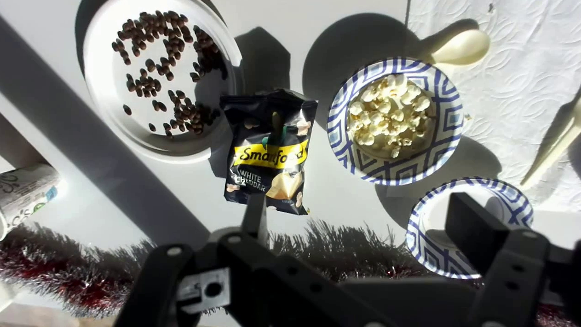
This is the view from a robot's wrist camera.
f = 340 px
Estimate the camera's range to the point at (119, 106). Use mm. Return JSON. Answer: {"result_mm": 492}
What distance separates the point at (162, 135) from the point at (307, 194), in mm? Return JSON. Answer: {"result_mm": 233}
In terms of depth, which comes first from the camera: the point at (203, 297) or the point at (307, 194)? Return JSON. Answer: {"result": "point at (203, 297)"}
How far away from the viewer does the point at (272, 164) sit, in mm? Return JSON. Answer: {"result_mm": 410}
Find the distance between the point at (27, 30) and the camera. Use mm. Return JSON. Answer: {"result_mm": 481}
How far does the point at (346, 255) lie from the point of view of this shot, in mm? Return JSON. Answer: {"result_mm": 511}
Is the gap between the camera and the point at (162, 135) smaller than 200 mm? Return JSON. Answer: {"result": false}
